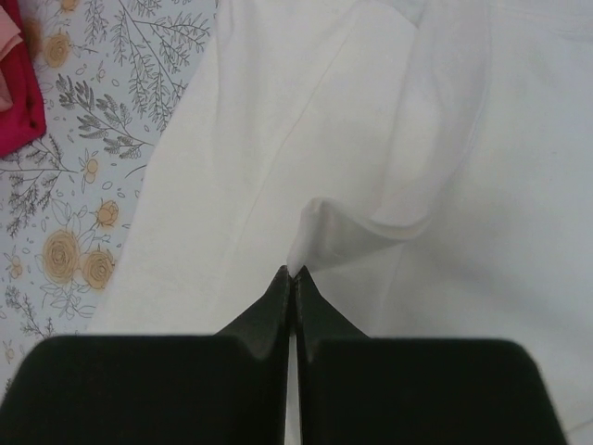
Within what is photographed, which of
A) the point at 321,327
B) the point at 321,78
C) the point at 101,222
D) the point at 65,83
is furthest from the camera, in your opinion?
the point at 65,83

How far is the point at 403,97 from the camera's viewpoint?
180 millimetres

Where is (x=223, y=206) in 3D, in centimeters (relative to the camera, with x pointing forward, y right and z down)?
(21.5, -4.3, -1.2)

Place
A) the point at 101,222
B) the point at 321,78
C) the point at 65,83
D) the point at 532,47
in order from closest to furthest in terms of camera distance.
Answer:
the point at 532,47, the point at 321,78, the point at 101,222, the point at 65,83

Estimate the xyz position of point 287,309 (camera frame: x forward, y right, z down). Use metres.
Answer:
(0.100, -0.003, 0.023)

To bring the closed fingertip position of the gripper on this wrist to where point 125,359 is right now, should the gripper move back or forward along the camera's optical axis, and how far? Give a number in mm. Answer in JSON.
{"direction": "back", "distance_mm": 117}

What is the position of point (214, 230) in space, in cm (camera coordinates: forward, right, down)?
(21.7, -4.9, 0.2)

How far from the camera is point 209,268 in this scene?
21.7 centimetres

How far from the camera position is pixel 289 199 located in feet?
0.66

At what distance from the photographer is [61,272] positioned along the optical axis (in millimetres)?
265

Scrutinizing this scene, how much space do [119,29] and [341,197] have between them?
0.21 meters

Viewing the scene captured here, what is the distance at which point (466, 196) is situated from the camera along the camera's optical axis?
0.546 ft

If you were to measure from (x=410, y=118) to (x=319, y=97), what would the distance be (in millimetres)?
50

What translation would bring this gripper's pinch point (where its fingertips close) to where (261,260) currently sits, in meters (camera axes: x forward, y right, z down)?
(0.055, -0.018, 0.000)

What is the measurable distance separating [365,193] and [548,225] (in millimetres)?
81

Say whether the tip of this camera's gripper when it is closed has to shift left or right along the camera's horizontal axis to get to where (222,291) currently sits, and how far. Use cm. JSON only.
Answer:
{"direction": "left", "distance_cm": 4.2}

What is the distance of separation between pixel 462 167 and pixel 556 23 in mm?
72

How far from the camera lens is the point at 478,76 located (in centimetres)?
16.7

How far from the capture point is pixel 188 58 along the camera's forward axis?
0.758 ft

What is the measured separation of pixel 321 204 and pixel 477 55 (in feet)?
0.34

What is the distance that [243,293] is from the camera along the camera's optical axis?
0.21m

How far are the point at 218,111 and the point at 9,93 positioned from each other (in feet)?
0.58

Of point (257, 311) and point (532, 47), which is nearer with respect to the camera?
point (257, 311)

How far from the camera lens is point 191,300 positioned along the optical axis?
22.1 cm

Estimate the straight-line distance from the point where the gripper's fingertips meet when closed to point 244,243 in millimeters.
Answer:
67

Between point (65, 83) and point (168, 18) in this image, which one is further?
point (65, 83)

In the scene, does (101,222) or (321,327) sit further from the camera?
(101,222)
